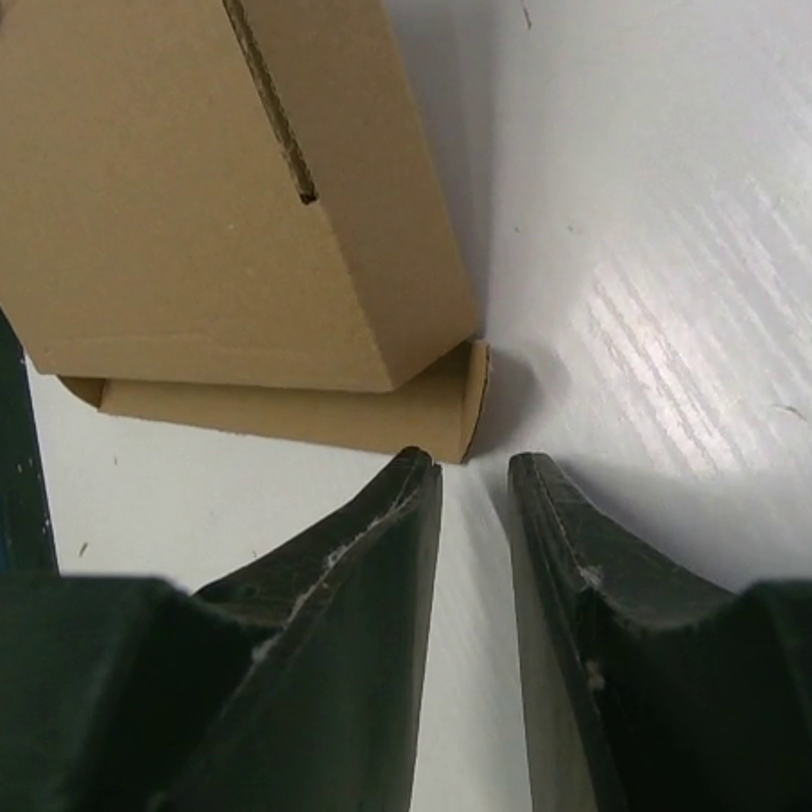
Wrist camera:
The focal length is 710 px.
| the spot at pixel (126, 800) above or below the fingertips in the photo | below |
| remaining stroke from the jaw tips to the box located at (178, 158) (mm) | 51 |
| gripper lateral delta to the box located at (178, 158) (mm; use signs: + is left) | +64 |
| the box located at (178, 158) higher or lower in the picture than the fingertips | higher |
